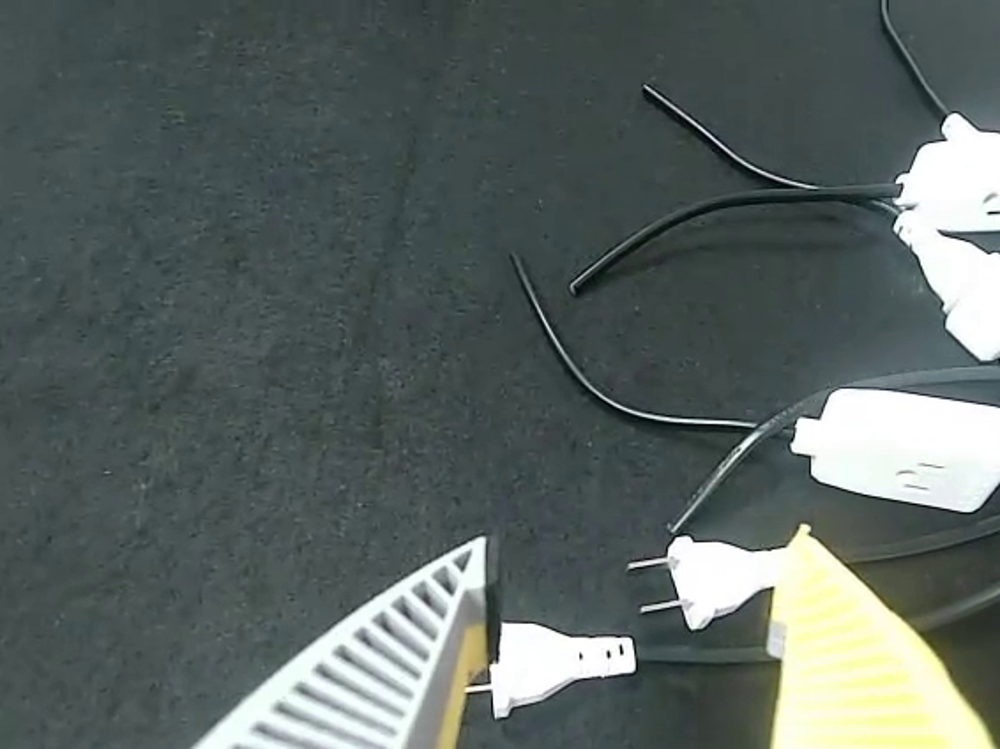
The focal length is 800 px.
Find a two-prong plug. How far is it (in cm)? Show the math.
Location: (709, 580)
Edge pixels: (697, 632), (709, 541)
Apparent size = √((709 − 697)² + (632 − 541)²) = 92 px
True size ≈ 2.5 cm
Depth = focal length × true size ÷ apparent size = 800 × 2.5 ÷ 92 = 21.7 cm
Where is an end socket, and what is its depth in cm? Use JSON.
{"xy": [983, 175], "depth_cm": 27.9}
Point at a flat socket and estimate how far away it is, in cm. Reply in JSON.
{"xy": [919, 449], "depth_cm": 22.0}
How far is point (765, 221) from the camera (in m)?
0.298
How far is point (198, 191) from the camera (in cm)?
29.6
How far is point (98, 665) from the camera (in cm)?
20.9
